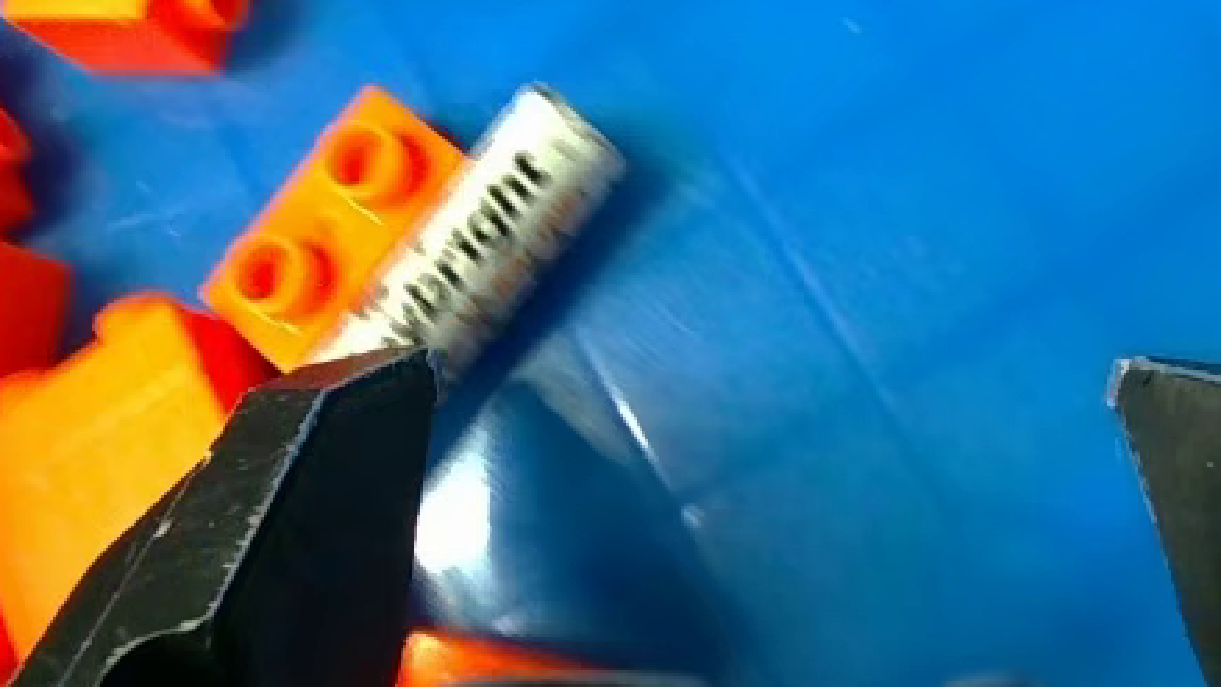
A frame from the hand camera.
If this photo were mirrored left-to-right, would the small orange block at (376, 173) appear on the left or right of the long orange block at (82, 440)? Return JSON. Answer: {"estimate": "left"}
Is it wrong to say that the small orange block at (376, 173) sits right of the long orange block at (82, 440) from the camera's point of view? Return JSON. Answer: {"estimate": "no"}
